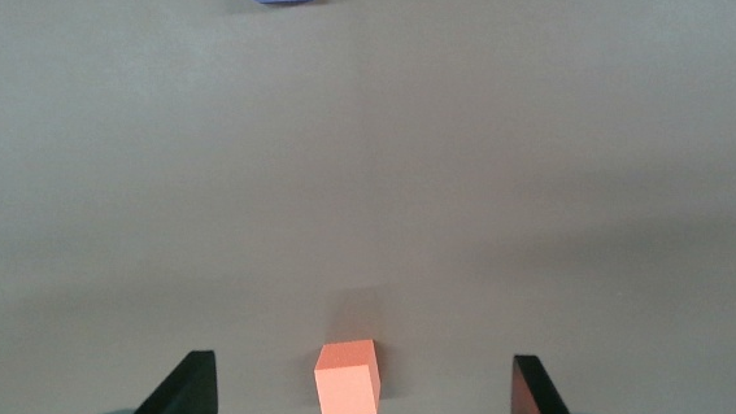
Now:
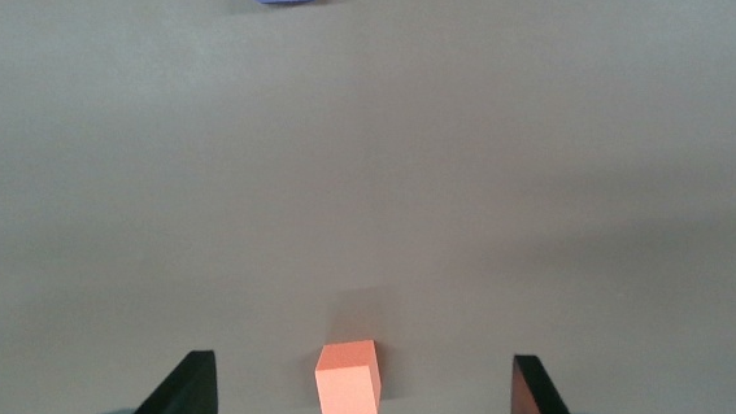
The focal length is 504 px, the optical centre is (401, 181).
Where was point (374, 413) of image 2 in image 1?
[374, 412]
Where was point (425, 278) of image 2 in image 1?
[424, 277]
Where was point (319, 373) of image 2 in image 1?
[319, 372]
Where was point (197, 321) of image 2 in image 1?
[197, 321]
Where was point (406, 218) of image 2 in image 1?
[406, 218]
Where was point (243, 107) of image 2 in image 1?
[242, 107]
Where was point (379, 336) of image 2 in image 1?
[378, 336]
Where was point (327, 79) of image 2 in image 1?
[326, 79]
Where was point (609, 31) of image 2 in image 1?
[608, 31]
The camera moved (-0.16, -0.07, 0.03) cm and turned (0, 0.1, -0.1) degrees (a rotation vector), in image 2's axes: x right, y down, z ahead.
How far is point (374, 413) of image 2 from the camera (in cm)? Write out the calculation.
Match in image 1: (374, 412)
Lens distortion: small
With the camera's turn undone = (374, 412) rotated by (0, -0.1, 0.1) degrees = (373, 412)
Shift in x = 373 - 374 = -1 px, too small to triangulate
Estimated depth ~ 54.9 cm
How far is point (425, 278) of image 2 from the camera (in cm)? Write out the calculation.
Match in image 1: (424, 277)
Lens distortion: small
With the camera's turn undone = (424, 277) rotated by (0, -0.1, 0.1) degrees = (423, 277)
Shift in x = 423 - 425 = -2 px, too small to triangulate
Estimated depth ~ 58.2 cm
